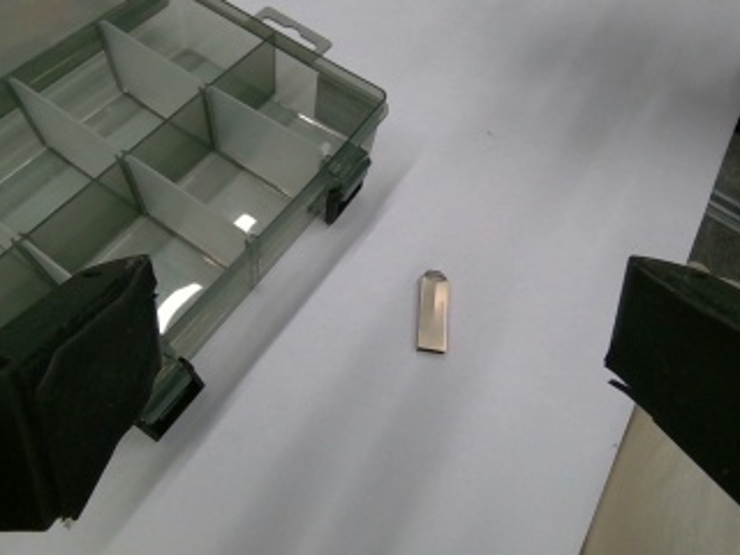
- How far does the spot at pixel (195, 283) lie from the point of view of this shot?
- I'd say 21.5 cm.
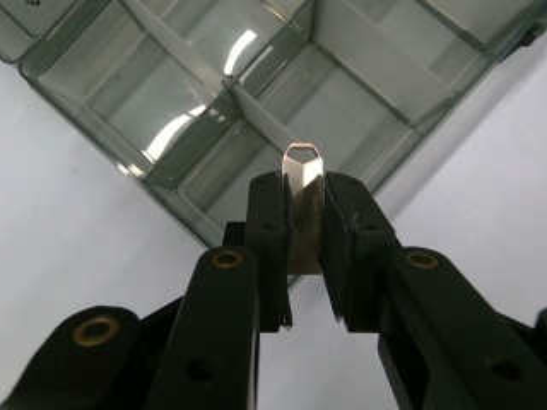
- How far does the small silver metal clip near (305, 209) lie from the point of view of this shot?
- I'd say 9.9 cm.
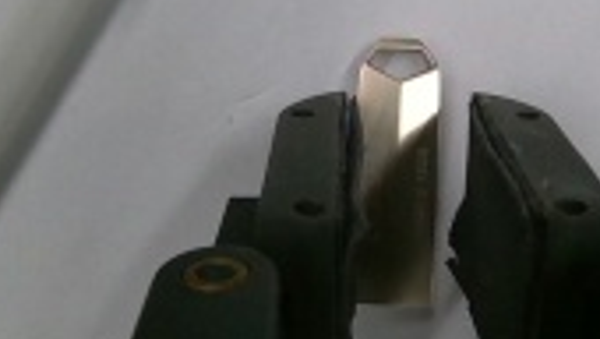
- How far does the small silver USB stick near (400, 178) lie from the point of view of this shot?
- I'd say 10.2 cm.
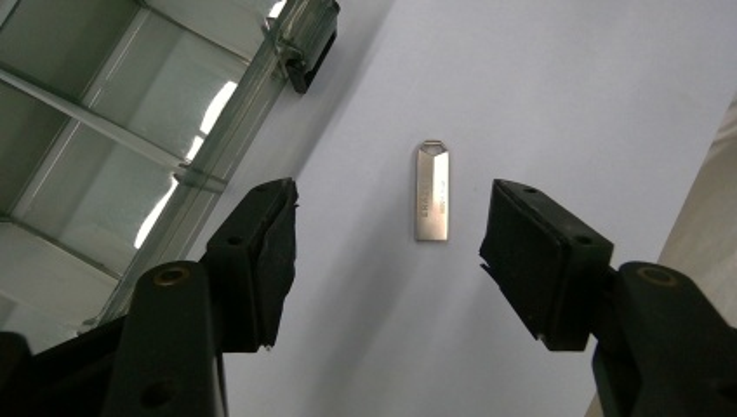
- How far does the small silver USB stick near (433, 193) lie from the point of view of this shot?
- I'd say 14.8 cm.
